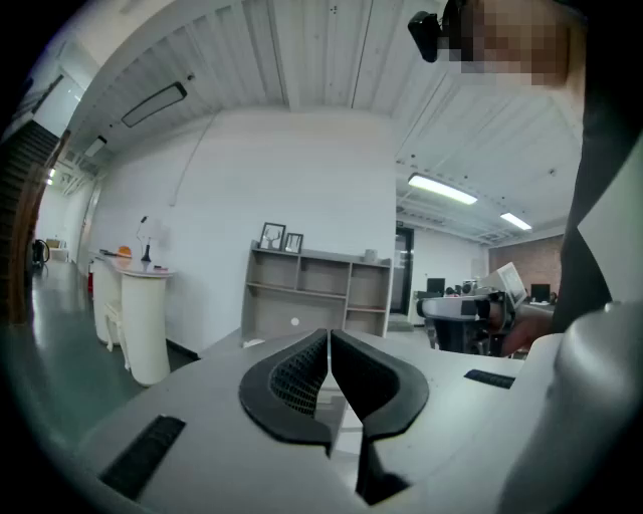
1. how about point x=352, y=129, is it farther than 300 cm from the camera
Nope.
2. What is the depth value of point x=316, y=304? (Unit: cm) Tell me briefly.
Maybe 98.9 cm.
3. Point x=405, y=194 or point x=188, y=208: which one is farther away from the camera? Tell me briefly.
I think point x=405, y=194.
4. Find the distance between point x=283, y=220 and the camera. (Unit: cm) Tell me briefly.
That's 104.6 cm.
